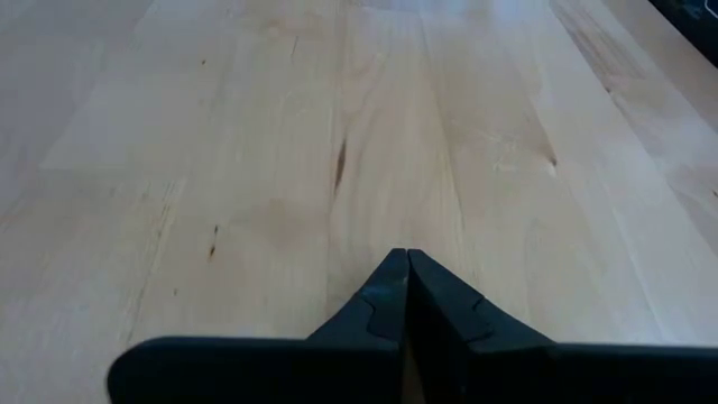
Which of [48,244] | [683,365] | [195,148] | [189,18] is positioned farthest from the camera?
[189,18]

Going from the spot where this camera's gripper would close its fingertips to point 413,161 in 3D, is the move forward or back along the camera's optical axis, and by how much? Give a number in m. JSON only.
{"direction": "forward", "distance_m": 0.027}

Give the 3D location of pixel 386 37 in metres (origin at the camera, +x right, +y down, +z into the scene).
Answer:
(0.012, -0.085, 0.184)

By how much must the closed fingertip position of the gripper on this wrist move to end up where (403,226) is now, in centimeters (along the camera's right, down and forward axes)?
(0.3, -1.2, 0.9)

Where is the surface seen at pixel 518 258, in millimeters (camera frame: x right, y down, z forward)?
(50, 17, 116)

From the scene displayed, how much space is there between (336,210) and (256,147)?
0.126 ft

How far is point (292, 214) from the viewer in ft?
0.379

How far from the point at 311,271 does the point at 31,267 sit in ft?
0.240

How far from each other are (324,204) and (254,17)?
11.6 cm

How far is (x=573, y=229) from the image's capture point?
0.126m

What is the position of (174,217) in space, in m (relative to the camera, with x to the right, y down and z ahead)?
(-0.057, 0.004, 0.109)

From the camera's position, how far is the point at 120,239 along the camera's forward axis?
0.102m

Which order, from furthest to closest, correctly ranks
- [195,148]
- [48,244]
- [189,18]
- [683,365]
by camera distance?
[189,18]
[195,148]
[48,244]
[683,365]

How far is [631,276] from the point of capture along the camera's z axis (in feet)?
0.386

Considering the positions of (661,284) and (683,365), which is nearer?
(683,365)

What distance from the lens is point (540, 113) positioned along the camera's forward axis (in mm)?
163

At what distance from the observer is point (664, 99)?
7.23 inches

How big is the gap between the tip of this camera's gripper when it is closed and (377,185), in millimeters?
31

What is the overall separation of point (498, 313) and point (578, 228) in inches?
3.11

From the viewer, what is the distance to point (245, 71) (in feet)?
0.500

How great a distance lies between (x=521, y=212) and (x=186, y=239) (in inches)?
4.32

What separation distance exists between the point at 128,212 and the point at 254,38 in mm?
100

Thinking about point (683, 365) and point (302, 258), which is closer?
point (683, 365)

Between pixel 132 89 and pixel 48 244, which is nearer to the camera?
pixel 48 244

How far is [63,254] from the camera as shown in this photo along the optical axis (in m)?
0.098

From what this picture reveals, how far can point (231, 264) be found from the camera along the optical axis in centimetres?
10.3

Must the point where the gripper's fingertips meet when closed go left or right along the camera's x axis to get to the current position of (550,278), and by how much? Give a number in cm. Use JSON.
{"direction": "right", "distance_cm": 4.9}
